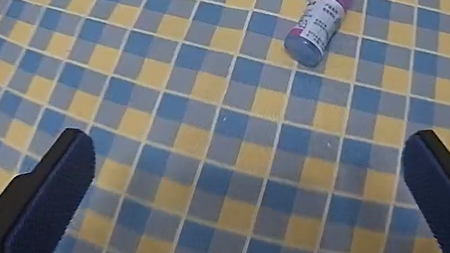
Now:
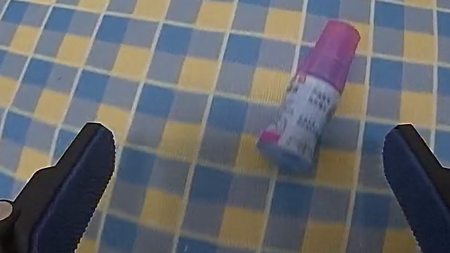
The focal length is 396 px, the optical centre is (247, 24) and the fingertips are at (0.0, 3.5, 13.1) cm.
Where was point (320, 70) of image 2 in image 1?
out of view
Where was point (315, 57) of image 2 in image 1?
out of view
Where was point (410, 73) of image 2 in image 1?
[396, 9]
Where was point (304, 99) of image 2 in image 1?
[319, 9]
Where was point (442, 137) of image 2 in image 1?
[419, 55]
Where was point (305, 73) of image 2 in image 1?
out of view
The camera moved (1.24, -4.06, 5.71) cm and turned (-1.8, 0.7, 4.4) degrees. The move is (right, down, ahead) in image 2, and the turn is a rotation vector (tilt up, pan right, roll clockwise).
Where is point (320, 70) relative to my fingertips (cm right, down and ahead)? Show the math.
Same point in image 1: out of view, so can't triangulate
Depth by eye ~ 13.6 cm
Right of the camera = (x - centre x) * depth / focal length = (320 - 247) * 13.6 / 396 = 2.5 cm
Down from the camera = (y - centre y) * depth / focal length = (70 - 24) * 13.6 / 396 = 1.6 cm
Offset = (right, down, depth) - fingertips = (2.5, 1.6, 13.6) - (0.0, 3.5, 13.1) = (2.5, -1.9, 0.5) cm
Would the fingertips close on that exact spot? maybe
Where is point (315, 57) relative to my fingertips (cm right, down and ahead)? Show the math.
Same point in image 1: out of view, so can't triangulate
Depth by eye ~ 14.0 cm
Right of the camera = (x - centre x) * depth / focal length = (315 - 247) * 14.0 / 396 = 2.4 cm
Down from the camera = (y - centre y) * depth / focal length = (57 - 24) * 14.0 / 396 = 1.2 cm
Offset = (right, down, depth) - fingertips = (2.4, 1.2, 14.0) - (0.0, 3.5, 13.1) = (2.4, -2.3, 0.9) cm
Would the fingertips close on that exact spot? no
